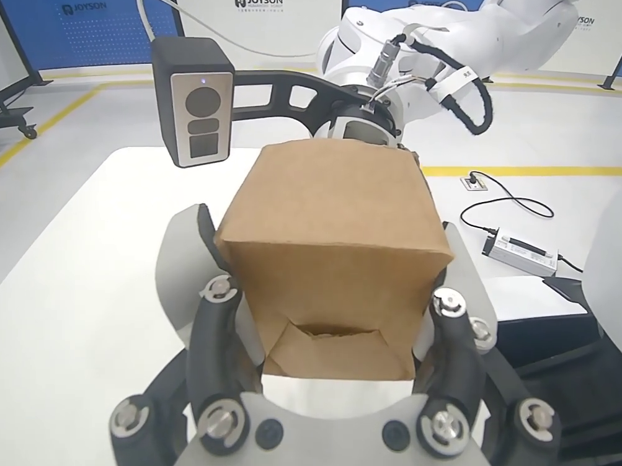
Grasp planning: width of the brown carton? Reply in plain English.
2.9 in
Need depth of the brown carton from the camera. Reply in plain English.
Estimated at 3.8 in.
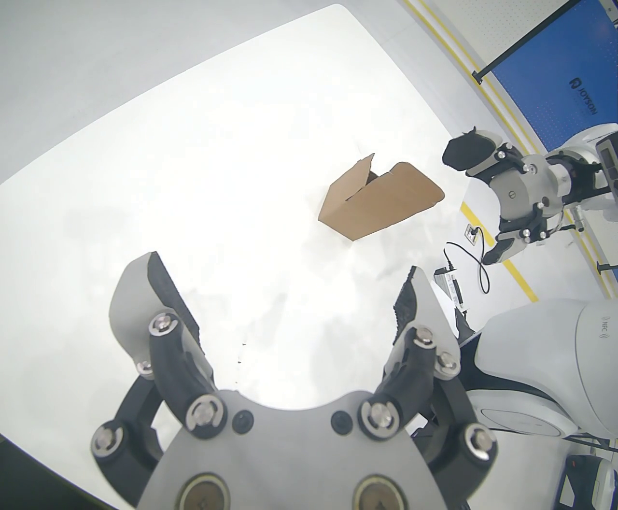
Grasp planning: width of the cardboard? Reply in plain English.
4.2 in
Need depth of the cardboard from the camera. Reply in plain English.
Estimated at 13.0 in.
